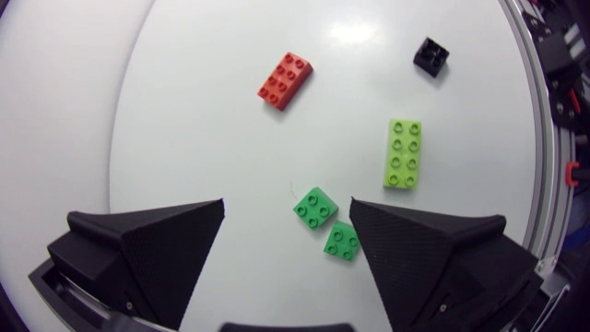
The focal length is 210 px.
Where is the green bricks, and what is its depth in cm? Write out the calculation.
Pixel: (315, 205)
Edges: (303, 221), (328, 196)
Apparent span = √((328 - 303)² + (221 - 196)²) = 35 px
Physical span ≈ 3.5 cm
Distance = focal length · physical span / apparent span = 210 · 3.5 / 35 = 21.0 cm
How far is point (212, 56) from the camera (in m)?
0.301
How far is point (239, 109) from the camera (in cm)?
26.6
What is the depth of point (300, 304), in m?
0.209
